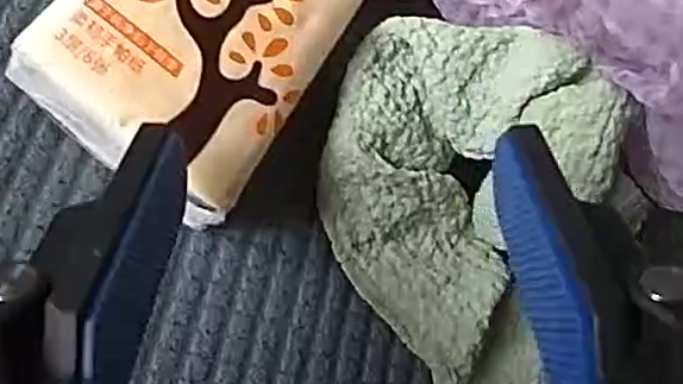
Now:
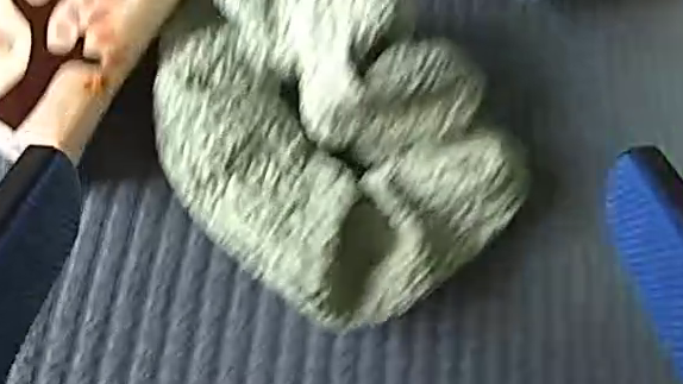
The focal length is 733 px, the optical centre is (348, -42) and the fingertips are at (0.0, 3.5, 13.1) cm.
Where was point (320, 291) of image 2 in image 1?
[462, 367]
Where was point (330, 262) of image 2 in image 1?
[477, 340]
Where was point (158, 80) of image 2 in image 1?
[336, 130]
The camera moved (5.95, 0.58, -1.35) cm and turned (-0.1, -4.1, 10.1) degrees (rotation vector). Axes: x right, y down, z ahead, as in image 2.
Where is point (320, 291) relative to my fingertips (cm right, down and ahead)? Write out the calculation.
In image 1: (462, 367)
Lens distortion: too large to triangulate
Depth ≈ 15.3 cm
Right of the camera ≈ -0.6 cm
Down from the camera ≈ 7.5 cm
Offset = (right, down, depth) − fingertips = (-0.6, 7.5, 15.3) − (0.0, 3.5, 13.1) = (-0.6, 4.0, 2.2) cm
Would the fingertips close on that exact spot? no
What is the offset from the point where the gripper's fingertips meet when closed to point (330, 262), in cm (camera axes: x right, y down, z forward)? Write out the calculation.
In image 1: (477, 340)
Lens distortion: too large to triangulate
Depth ≈ 15.6 cm
Right of the camera ≈ -0.4 cm
Down from the camera ≈ 6.9 cm
Offset = (right, down, depth) − fingertips = (-0.4, 6.9, 15.6) − (0.0, 3.5, 13.1) = (-0.4, 3.4, 2.5) cm
Would the fingertips close on that exact spot? no
